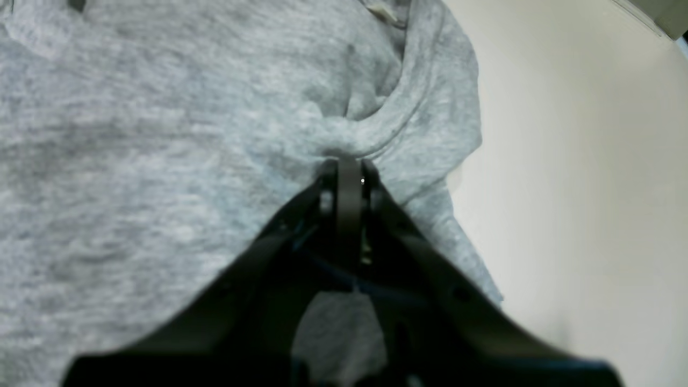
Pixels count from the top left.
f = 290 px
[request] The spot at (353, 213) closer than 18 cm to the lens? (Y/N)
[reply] Y
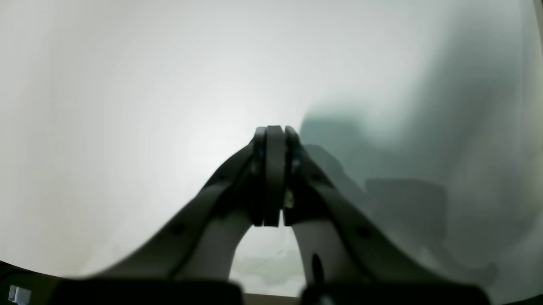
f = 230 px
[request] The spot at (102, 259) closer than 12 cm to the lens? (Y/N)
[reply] N
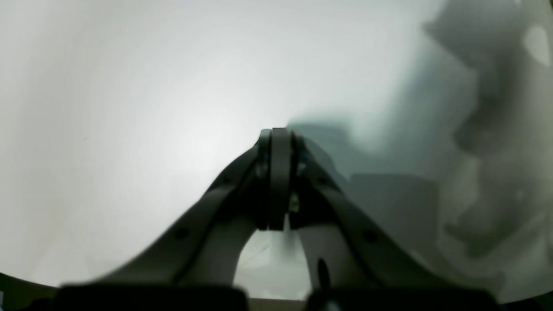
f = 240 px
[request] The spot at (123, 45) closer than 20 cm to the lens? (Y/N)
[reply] Y
